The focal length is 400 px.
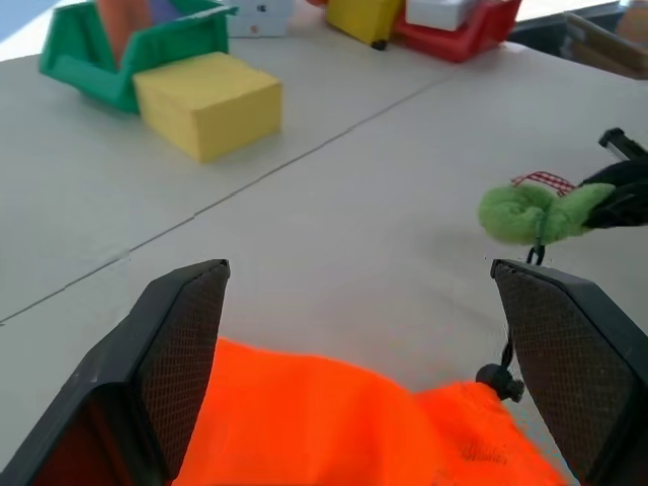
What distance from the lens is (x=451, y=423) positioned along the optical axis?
0.17 meters

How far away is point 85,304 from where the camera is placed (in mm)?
234

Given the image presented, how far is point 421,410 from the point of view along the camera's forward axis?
0.17m

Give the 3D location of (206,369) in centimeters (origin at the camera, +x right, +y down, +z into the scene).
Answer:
(-2.5, 2.7, 8.4)

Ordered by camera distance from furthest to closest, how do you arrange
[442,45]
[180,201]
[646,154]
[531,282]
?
[442,45] → [180,201] → [646,154] → [531,282]

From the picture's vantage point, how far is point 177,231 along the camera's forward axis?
0.28 metres

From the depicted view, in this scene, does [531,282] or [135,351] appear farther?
[531,282]

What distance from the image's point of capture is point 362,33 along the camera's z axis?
589mm

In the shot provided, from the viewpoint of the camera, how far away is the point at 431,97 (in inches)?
18.96

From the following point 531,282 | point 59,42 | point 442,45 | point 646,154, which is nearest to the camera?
point 531,282

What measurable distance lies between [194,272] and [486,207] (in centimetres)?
17.7

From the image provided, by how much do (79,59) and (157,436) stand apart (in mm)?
484

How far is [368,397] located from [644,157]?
0.20 m

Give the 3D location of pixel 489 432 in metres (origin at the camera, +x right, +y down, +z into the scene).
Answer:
(0.067, 0.077, 0.161)

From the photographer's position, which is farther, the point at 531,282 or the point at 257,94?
the point at 257,94

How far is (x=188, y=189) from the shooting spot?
321 millimetres

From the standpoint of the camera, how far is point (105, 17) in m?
0.39

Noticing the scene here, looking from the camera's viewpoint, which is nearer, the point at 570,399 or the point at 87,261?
the point at 570,399

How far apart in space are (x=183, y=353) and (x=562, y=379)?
0.232 feet

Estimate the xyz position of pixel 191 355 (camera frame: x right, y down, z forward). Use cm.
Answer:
(-2.5, 2.2, 7.6)

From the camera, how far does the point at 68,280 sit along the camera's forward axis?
0.804ft

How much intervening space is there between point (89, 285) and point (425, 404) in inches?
8.14
